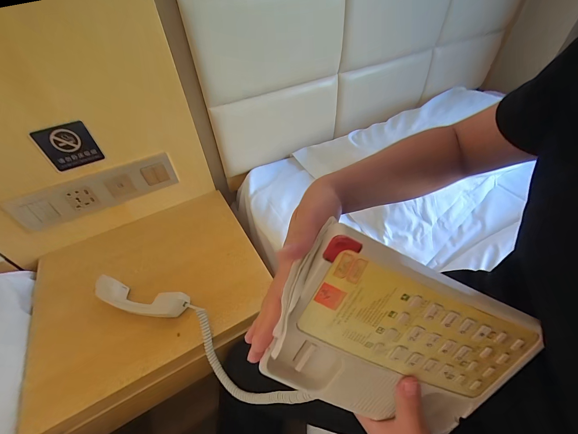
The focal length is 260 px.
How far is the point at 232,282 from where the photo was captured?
23.79 inches

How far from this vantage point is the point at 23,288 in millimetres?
621

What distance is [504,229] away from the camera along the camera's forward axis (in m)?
0.630

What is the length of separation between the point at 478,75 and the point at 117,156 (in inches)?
56.70

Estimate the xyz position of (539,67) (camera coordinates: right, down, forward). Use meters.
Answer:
(1.082, -0.644, 1.143)

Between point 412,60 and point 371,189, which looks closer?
point 371,189

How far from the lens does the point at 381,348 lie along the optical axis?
0.773ft

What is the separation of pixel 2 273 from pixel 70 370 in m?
0.352

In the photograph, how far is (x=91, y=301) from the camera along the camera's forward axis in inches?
23.21

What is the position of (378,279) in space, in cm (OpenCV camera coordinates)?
(7.3, 5.0, 21.4)

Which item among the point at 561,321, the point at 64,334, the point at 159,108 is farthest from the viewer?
the point at 159,108

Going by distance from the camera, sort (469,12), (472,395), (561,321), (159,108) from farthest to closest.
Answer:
(469,12) → (159,108) → (561,321) → (472,395)

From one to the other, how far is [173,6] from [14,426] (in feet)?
2.713

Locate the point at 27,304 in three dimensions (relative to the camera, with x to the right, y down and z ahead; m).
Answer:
(-0.590, 0.198, 0.598)

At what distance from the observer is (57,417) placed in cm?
44.6

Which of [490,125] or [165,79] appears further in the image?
[165,79]

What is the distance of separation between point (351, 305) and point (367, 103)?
906 millimetres

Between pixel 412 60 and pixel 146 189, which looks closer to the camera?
pixel 146 189

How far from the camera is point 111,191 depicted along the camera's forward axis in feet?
2.195

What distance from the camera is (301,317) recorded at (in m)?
0.232

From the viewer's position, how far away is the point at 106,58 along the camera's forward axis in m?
0.561

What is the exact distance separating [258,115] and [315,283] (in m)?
0.676

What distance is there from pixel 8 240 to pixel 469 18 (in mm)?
1473
